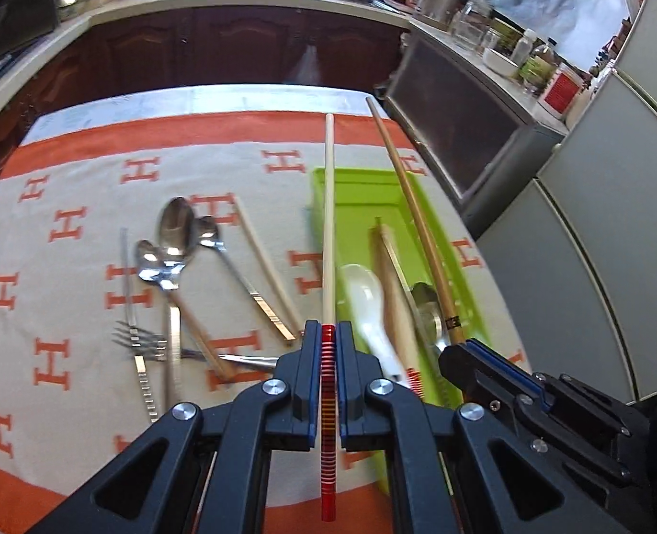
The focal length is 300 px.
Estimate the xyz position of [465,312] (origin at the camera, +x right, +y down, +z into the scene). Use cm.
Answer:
(12.2, 4.2, 24.0)

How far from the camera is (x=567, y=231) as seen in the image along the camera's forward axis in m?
0.46

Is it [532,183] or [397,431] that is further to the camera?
[532,183]

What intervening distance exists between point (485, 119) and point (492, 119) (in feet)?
0.08

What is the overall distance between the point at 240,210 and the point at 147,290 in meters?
0.12

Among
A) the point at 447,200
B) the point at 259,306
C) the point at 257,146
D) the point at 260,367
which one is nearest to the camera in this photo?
the point at 260,367

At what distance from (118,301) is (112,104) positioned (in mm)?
372

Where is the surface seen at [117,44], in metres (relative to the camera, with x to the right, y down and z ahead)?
(-0.661, -0.672, 0.528)

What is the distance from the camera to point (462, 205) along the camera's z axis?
2.394 ft

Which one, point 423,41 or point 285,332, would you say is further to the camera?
point 423,41

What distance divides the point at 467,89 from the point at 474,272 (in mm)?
617

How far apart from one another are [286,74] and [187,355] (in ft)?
3.21

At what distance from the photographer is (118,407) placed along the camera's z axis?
164mm

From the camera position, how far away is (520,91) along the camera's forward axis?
1.840 feet

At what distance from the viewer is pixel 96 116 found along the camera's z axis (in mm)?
314

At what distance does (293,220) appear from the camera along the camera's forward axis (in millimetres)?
291

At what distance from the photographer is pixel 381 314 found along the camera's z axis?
24.3cm

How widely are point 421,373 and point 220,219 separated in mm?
234

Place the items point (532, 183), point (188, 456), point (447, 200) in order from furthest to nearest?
point (532, 183)
point (447, 200)
point (188, 456)

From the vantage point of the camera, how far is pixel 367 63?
0.88 meters

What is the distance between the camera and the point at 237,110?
14.74 inches

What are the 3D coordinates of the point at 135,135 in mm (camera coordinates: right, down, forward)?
(-261, -172, 304)

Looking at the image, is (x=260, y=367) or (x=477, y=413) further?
(x=260, y=367)
